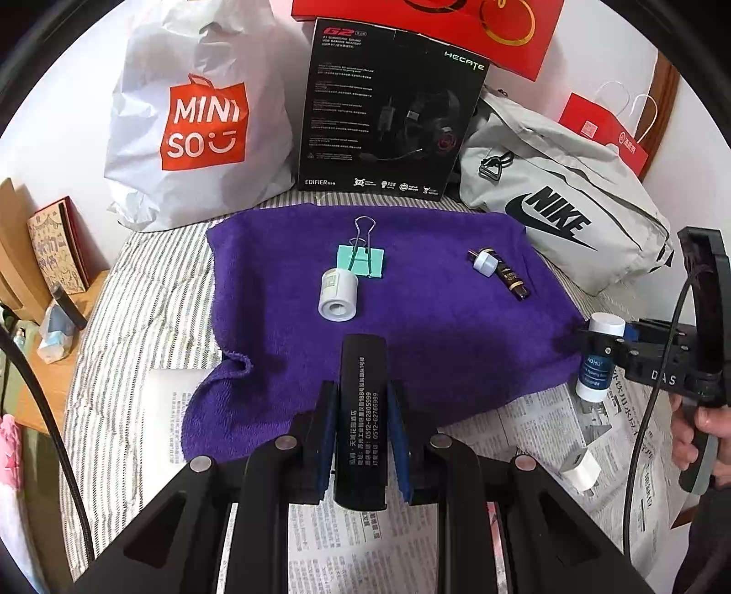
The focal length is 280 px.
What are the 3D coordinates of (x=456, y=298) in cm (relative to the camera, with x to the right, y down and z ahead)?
(9.2, -1.9, 26.1)

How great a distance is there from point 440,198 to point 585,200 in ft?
0.736

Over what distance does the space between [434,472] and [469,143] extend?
41.6 cm

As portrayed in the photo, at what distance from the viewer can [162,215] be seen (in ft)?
0.800

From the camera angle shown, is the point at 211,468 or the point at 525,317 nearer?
the point at 211,468

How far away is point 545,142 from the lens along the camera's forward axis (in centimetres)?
26.6

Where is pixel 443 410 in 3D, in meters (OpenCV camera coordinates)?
(0.059, 0.067, 0.188)

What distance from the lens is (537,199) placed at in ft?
1.004

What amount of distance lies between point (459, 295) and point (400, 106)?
0.234m

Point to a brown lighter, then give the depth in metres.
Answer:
[509, 277], 0.284 metres

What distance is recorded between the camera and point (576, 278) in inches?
12.99

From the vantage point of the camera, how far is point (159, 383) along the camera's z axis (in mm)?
168

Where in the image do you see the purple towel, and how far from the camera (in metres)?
(434, 328), 0.235 metres

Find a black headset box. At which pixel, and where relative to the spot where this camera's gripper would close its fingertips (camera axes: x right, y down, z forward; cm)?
(389, 109), offset (3.3, -28.1, 13.4)

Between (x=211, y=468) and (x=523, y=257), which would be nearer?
(x=211, y=468)

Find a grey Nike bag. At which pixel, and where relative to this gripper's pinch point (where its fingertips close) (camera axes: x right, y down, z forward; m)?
[562, 215], offset (0.276, -0.175, 0.163)

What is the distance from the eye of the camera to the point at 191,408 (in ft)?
0.425

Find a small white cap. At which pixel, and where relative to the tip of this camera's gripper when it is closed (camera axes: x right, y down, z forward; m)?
(485, 262), offset (0.134, -0.094, 0.147)

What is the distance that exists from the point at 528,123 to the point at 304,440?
0.405 meters

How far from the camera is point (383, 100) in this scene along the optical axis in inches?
10.01

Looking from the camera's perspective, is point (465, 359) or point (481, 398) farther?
point (465, 359)

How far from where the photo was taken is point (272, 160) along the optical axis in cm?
27.0

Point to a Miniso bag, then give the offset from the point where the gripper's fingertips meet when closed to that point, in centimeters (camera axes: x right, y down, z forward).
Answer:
(196, 133), offset (-14.8, -19.9, 4.7)
